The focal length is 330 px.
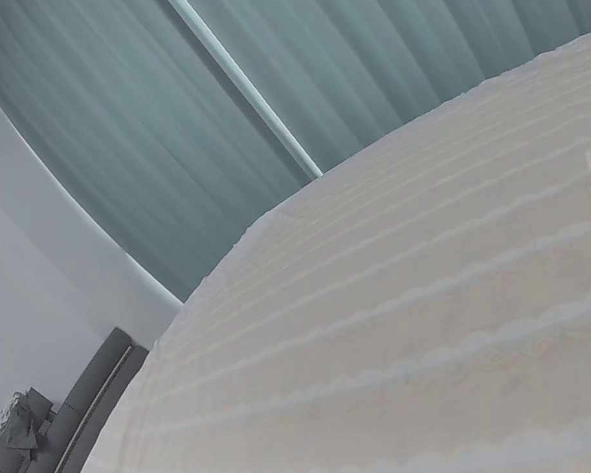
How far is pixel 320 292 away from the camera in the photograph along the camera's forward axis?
41.5cm

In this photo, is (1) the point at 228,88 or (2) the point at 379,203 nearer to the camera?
(2) the point at 379,203

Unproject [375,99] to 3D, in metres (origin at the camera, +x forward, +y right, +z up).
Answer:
(1.418, 0.306, 0.592)

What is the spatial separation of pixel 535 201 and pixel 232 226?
75.28 inches

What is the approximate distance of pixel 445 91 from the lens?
1284 mm

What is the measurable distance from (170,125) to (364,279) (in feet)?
5.83

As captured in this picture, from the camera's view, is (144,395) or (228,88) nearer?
(144,395)

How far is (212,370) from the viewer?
1.609 feet

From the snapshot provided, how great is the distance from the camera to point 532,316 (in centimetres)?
15.9

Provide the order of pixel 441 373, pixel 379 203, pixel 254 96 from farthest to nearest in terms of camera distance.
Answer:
pixel 254 96
pixel 379 203
pixel 441 373

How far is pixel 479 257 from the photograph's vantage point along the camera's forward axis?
243 millimetres

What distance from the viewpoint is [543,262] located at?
0.19m

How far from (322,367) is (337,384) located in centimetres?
3.6

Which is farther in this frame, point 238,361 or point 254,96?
point 254,96

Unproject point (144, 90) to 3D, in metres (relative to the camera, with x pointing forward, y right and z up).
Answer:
(1.777, -0.801, 0.760)

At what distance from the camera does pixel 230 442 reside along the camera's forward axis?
29.7 cm

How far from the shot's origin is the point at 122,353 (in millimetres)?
2137

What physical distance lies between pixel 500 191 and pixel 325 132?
134.2cm

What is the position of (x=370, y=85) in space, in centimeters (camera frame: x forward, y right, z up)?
(139.6, 27.6, 64.1)

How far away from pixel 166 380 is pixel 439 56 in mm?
1406

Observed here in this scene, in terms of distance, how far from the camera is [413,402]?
176mm

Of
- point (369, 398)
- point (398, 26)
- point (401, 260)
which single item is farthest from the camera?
point (398, 26)

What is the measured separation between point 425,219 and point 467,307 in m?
0.18
